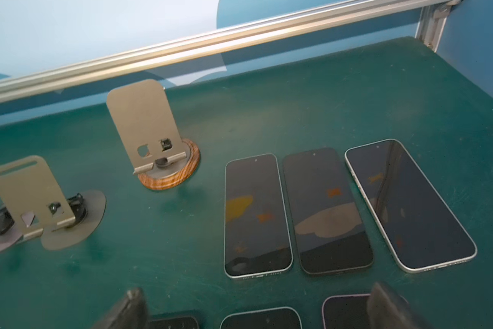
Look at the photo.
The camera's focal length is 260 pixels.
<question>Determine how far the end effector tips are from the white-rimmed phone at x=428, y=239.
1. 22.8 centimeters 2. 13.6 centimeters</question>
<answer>1</answer>
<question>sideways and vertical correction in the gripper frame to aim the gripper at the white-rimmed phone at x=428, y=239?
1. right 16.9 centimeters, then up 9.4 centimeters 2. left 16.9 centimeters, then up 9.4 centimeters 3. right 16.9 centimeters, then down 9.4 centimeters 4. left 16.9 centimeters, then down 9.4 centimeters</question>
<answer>3</answer>
